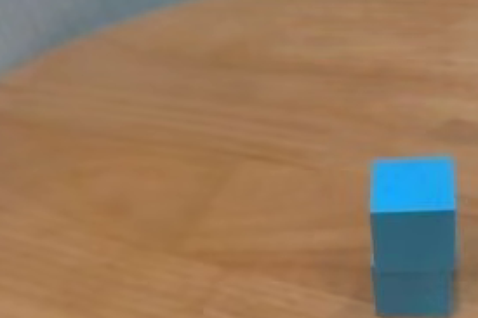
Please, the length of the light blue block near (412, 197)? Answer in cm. 4.1 cm
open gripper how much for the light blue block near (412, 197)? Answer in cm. 2.9 cm
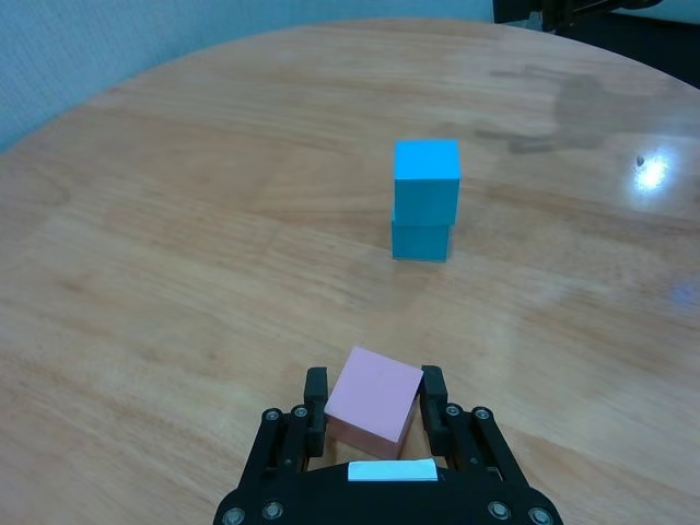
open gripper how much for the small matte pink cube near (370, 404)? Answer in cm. 3.0 cm
